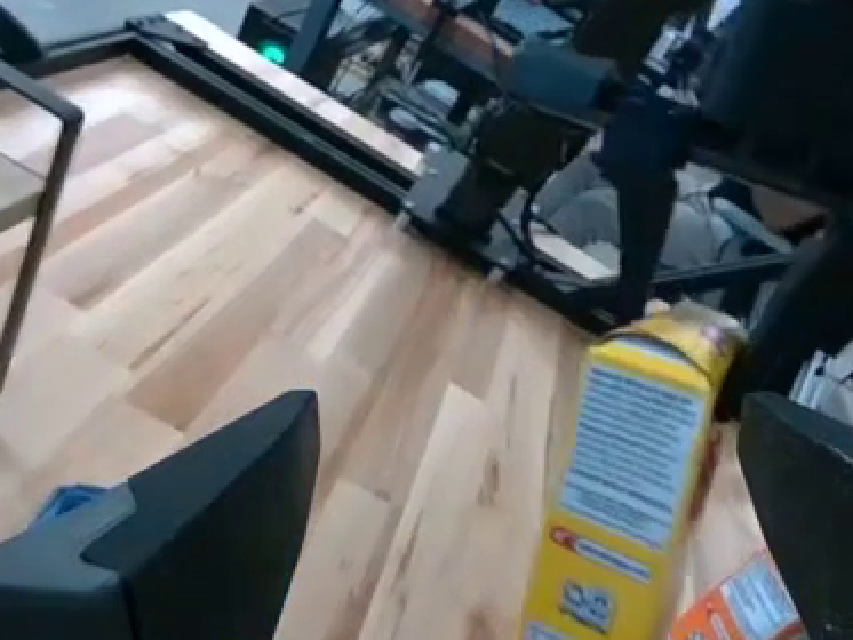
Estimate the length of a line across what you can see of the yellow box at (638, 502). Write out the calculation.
Physical size ~ 4.1 cm
Opposite edges: (557, 481), (689, 516)
Size in the image = sqrt((689 - 557)**2 + (516 - 481)**2) = 137 px
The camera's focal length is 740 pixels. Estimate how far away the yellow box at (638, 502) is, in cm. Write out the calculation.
Depth = focal length * physical size / size in the image = 740 * 4.1 / 137 = 22.1 cm
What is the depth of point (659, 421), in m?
0.220
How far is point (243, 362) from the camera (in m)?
0.475
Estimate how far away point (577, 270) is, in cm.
82.8
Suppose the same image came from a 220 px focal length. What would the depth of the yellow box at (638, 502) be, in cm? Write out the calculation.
Depth = focal length * physical size / size in the image = 220 * 4.1 / 137 = 6.6 cm
